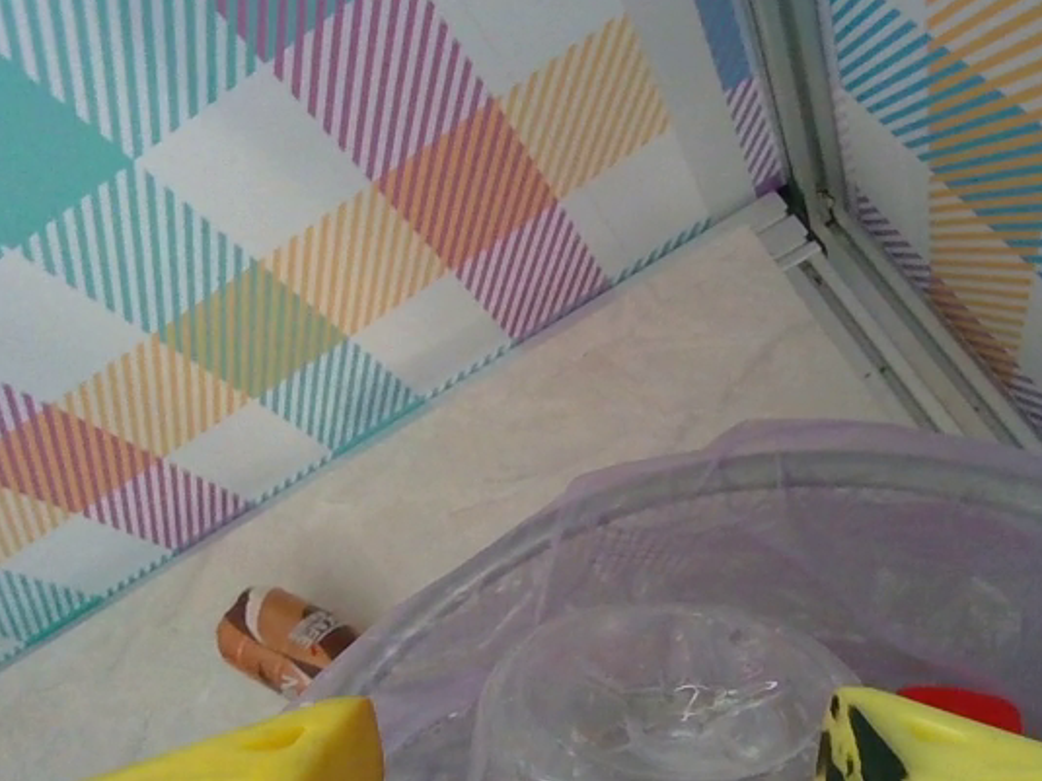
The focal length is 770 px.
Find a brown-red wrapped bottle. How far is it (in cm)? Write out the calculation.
Pixel: (281, 635)
Endpoints: (258, 680), (306, 600)
Apparent size = √((306 − 258)² + (680 − 600)²) = 93 px
Actual size ≈ 5.7 cm
Depth = focal length × actual size ÷ apparent size = 770 × 5.7 ÷ 93 = 47.2 cm
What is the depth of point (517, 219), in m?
0.513
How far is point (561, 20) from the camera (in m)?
0.418
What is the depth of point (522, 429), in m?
0.549
